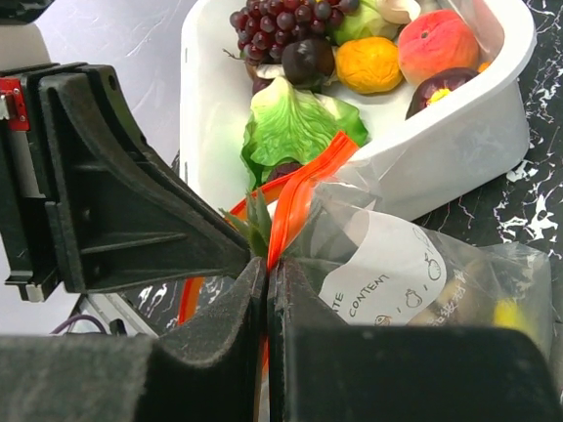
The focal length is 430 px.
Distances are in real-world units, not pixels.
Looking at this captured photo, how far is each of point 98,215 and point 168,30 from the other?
2.142 ft

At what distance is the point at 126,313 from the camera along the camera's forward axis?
2.206 ft

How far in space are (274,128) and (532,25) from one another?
0.874ft

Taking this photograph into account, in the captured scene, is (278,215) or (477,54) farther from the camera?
(477,54)

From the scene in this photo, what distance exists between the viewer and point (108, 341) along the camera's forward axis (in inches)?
1.30

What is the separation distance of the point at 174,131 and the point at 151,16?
0.200 m

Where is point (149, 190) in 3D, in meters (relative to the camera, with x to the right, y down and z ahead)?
(-0.059, -0.009, 0.191)

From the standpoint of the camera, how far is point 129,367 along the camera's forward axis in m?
0.031

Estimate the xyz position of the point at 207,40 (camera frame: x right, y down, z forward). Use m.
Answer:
(-0.100, -0.232, 0.582)

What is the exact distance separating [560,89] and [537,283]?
0.188 meters

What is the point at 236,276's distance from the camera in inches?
8.68

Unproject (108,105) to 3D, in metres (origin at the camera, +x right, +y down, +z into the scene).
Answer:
(-0.078, -0.048, 0.195)

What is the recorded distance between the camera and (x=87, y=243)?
19.4 centimetres

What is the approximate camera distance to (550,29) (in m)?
0.398

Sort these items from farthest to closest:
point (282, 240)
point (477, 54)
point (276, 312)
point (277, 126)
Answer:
point (277, 126)
point (477, 54)
point (282, 240)
point (276, 312)

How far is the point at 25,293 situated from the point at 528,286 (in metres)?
0.302

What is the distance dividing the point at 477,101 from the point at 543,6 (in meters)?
0.253

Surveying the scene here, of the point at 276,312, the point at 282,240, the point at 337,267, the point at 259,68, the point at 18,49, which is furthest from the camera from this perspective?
the point at 259,68

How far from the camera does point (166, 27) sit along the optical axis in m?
0.751

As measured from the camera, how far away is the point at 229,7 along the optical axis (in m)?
0.588

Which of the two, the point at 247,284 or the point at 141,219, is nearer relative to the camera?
the point at 247,284

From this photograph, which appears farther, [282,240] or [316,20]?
[316,20]

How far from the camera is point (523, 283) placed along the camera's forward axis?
288 millimetres
